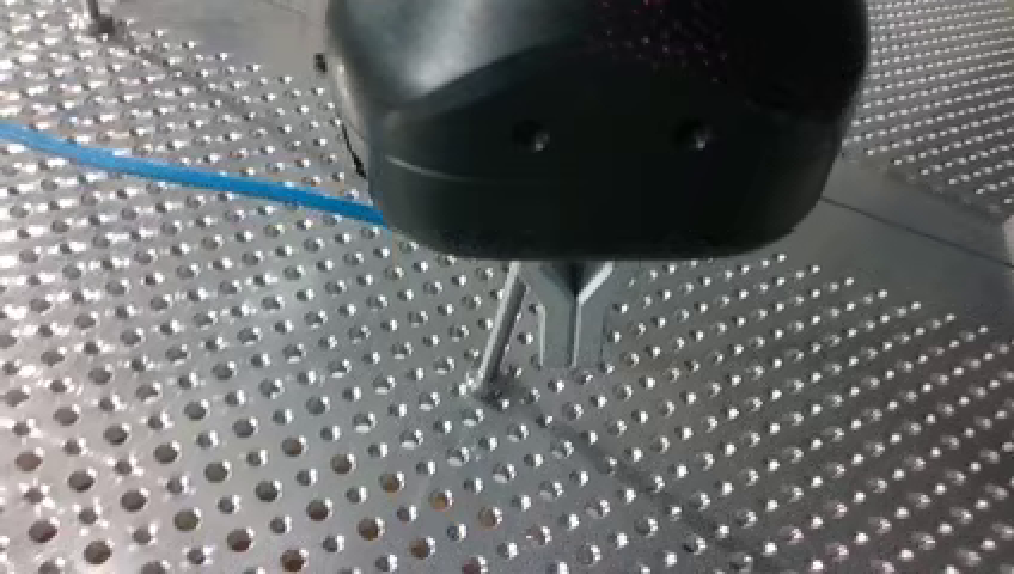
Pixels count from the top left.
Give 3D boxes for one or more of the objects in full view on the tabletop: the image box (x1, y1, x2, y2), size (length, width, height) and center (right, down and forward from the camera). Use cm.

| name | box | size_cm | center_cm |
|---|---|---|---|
| metal rod | [471, 263, 526, 397] | [1.0, 0.7, 7.0] | [-0.4, 2.1, 29.0] |

